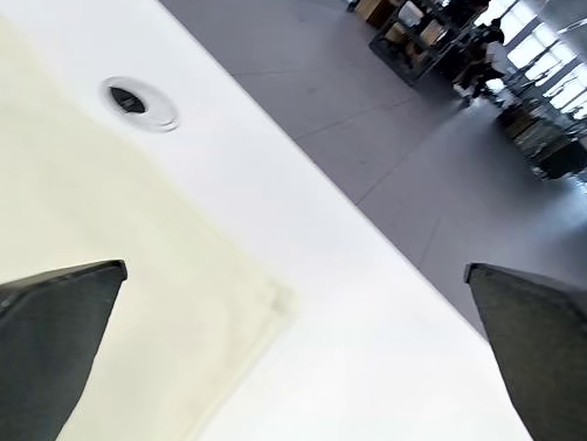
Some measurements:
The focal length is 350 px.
Am I right that the spot at pixel (19, 62) is closer to the camera than the spot at pixel (62, 330), or not?
=> No.
Am I right that the spot at pixel (121, 111) is closer to the camera than the spot at pixel (215, 269), or not?
=> No.
How much distance lies between the spot at pixel (215, 269) and the spot at pixel (179, 181), point to point in inches?
=> 3.1 in.
